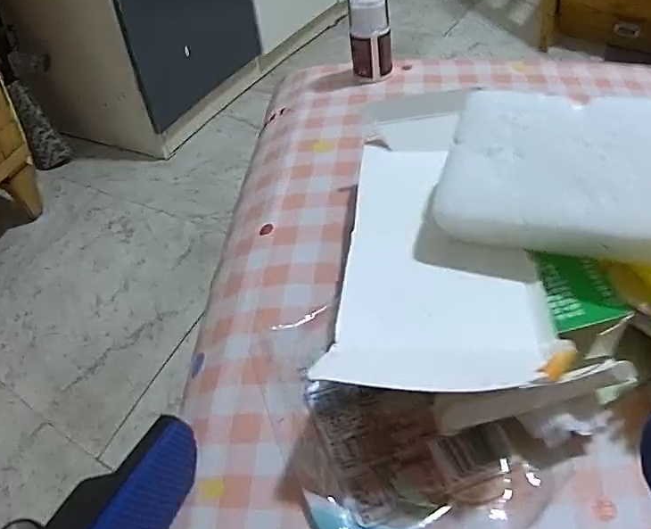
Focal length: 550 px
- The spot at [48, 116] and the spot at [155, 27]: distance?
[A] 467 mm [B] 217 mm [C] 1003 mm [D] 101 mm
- A
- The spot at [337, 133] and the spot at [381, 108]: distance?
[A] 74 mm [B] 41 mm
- B
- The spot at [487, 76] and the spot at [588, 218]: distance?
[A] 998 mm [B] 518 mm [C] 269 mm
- C
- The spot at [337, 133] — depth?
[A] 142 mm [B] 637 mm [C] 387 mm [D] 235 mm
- C
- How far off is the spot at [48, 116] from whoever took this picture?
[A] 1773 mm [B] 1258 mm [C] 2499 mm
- B
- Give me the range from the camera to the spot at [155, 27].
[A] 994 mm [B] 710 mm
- A
